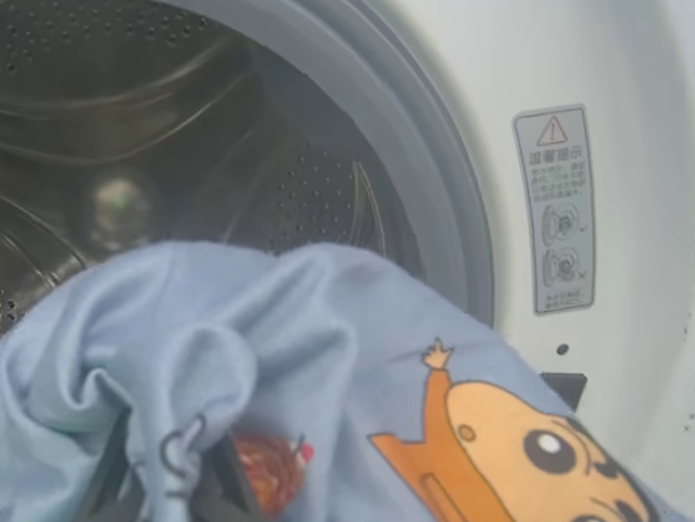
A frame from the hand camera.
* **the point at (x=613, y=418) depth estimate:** 30.0 centimeters
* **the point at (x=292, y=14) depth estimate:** 20.3 centimeters
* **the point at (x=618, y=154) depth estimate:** 26.0 centimeters
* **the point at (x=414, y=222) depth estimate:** 24.5 centimeters
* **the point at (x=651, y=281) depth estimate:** 27.8 centimeters
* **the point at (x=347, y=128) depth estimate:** 23.1 centimeters
